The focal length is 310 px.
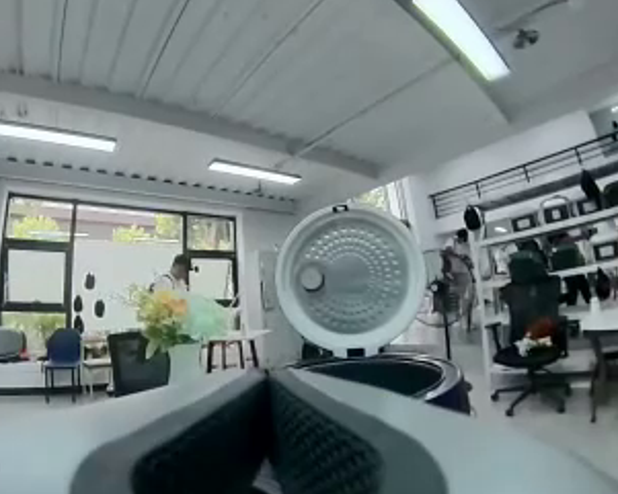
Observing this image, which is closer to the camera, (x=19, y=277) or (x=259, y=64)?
(x=259, y=64)

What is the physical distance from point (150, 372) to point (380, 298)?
54.69 inches

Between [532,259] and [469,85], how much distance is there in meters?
1.664

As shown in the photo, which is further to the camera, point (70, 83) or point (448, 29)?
point (70, 83)

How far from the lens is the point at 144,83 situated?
6.876ft

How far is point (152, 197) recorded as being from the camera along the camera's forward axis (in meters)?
4.179

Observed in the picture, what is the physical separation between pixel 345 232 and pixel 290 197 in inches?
195.60

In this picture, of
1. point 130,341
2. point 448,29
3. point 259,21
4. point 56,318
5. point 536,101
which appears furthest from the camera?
point 56,318

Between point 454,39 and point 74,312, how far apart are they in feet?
15.944

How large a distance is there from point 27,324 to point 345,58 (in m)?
4.644

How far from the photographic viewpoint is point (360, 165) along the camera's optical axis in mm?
4186

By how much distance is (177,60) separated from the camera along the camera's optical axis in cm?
194.5

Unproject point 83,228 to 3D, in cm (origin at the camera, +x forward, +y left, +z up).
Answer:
(353.9, 304.9, 20.2)

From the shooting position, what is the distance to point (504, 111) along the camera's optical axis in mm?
3011

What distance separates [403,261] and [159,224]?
4.458 m

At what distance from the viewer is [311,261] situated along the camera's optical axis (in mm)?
582

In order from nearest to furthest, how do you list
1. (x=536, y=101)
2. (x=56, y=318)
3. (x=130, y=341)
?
(x=130, y=341) < (x=536, y=101) < (x=56, y=318)

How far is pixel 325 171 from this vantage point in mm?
4170

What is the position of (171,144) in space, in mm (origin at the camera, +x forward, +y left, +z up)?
(3148, 1543, 1154)

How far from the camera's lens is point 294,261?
58.4 centimetres

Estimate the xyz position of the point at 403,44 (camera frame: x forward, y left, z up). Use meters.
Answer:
(2.075, -0.767, 1.540)

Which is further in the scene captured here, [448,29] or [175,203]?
[175,203]

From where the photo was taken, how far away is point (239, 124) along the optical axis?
116.40 inches
